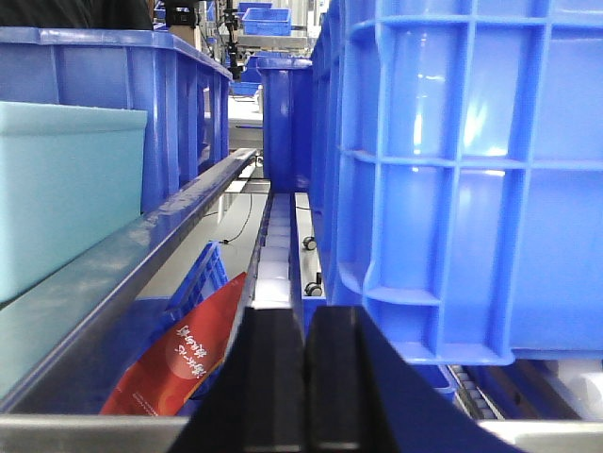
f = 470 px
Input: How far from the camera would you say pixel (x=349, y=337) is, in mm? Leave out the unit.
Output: 95
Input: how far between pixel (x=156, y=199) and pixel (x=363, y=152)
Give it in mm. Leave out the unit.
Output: 283
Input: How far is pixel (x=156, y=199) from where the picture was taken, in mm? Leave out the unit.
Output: 432
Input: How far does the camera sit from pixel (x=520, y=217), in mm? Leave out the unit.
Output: 191
